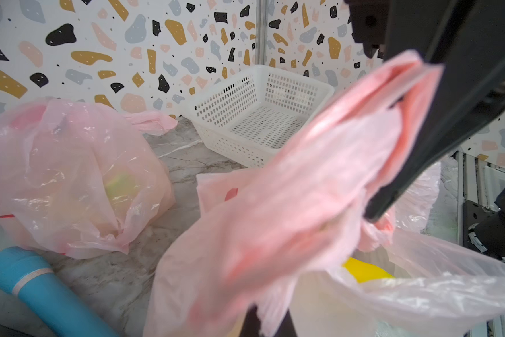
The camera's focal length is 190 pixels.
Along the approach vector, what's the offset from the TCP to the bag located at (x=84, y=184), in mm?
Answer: approximately 134 mm
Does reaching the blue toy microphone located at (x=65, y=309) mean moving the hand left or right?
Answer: left
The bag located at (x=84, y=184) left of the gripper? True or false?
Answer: true
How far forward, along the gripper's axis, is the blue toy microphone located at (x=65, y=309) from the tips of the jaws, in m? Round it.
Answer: approximately 0.08 m
